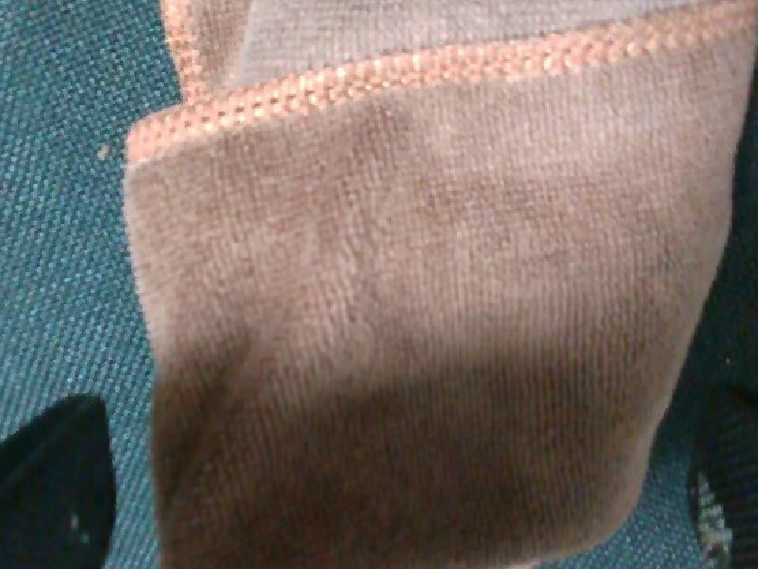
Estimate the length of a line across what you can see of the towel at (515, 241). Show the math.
Real span ≈ 8.9 cm
Edges: (128, 241), (725, 241)
Span in the image = 725 - 128 = 597 px
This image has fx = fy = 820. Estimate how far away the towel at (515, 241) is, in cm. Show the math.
Depth = focal length * real span / span in the image = 820 * 8.9 / 597 = 12.2 cm
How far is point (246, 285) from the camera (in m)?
0.12
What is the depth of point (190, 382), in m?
0.12
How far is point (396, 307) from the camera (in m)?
0.12
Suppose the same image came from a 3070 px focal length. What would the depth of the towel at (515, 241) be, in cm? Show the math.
Depth = focal length * real span / span in the image = 3070 * 8.9 / 597 = 45.8 cm
